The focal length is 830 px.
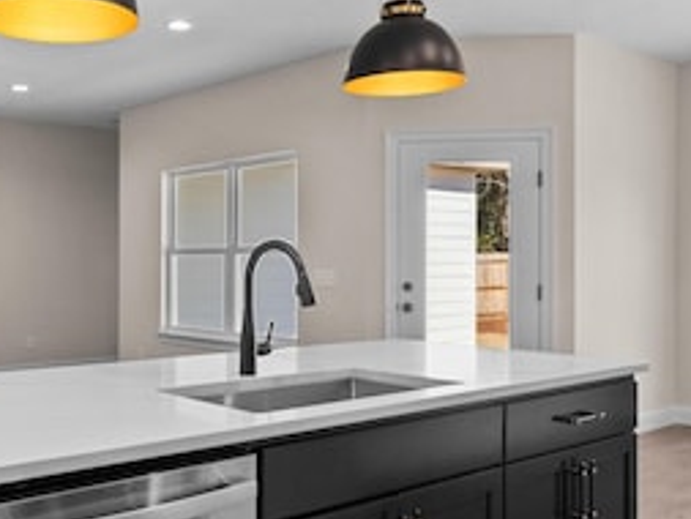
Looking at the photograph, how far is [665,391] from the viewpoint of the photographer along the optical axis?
22.5 feet

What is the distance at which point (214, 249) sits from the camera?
294 inches

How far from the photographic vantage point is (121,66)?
21.1ft

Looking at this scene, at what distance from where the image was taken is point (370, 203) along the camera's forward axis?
20.3 ft

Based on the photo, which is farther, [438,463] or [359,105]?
[359,105]

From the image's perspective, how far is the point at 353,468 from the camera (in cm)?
188

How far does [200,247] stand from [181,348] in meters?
0.97

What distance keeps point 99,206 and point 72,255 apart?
656 millimetres

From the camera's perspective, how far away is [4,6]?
1871 millimetres

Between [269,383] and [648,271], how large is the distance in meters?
4.87

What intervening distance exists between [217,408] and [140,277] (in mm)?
6401

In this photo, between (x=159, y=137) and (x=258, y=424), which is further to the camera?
(x=159, y=137)

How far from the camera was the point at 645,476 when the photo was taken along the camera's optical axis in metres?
5.17

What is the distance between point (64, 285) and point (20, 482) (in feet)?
26.0

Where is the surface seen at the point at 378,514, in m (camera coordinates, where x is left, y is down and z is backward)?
(-0.06, 0.59, -1.93)

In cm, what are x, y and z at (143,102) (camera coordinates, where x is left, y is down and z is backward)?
(197, -152, -784)

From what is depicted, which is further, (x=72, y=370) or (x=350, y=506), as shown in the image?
(x=72, y=370)

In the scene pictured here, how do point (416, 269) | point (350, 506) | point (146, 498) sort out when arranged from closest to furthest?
point (146, 498), point (350, 506), point (416, 269)

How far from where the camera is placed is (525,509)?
2.40 meters

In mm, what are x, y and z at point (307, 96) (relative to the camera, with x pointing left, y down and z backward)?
(335, -1251, -6542)

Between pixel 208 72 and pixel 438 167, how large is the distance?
2.09 m

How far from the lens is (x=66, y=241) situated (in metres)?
8.82

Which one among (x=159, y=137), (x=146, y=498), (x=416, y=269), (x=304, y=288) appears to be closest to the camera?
(x=146, y=498)
